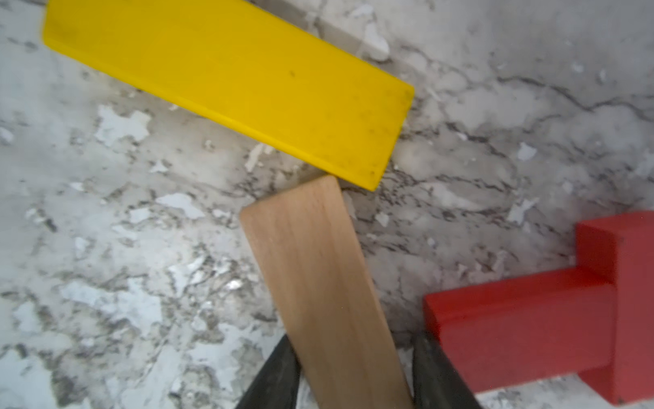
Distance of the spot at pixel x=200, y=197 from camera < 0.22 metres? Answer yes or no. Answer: yes
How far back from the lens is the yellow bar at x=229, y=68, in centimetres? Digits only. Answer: 7.1
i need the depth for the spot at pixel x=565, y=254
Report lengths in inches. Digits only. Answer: 3.8
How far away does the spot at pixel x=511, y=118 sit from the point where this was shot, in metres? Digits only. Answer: 0.088
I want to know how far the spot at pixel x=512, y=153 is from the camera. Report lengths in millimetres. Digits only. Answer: 90
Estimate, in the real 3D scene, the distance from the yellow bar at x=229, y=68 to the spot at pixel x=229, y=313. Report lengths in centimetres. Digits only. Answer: 7.4
